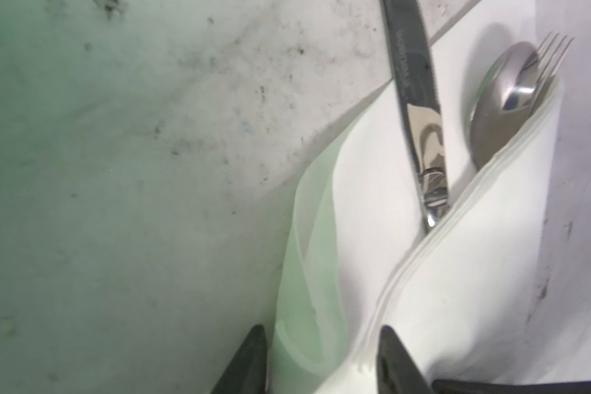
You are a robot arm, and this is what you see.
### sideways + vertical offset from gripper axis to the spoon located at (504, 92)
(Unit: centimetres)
Shift 7.6 cm right and 5.8 cm up.

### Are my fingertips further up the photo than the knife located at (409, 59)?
No.

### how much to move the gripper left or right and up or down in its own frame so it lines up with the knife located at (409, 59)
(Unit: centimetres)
It's 3.2 cm right and 7.2 cm up.

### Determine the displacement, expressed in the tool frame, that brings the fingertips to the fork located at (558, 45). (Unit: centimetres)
Move the gripper 12.0 cm right, 7.2 cm up and 10.0 cm forward.

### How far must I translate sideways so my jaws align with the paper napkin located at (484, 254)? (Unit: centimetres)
It comes to 6.9 cm right.

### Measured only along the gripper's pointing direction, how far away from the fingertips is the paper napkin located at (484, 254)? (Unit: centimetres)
Still 3.9 cm.

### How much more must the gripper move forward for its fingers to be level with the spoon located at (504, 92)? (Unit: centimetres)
Roughly 6.4 cm ahead of the tips.

